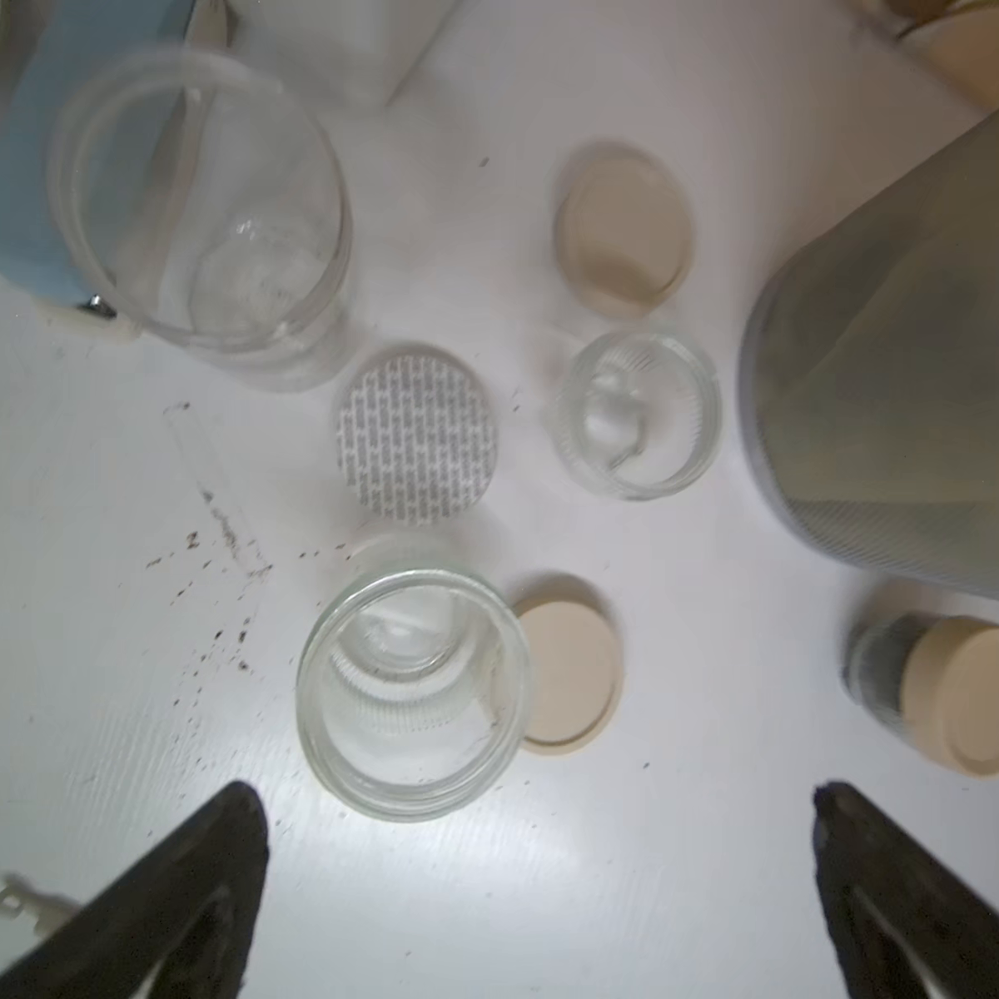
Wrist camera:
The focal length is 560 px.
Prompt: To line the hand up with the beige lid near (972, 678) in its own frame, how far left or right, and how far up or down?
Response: right by 0.237 meters / down by 0.132 meters

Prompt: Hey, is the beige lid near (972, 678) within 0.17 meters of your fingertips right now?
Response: no

